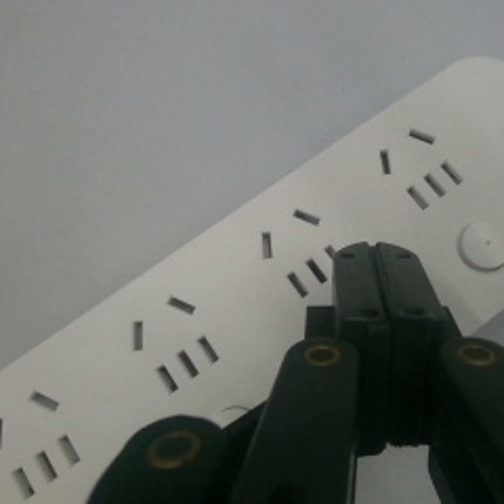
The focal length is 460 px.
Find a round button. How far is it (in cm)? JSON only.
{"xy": [486, 244], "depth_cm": 12.7}
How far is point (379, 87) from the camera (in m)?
0.177
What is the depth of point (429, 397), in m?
0.075
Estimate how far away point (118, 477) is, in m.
0.052
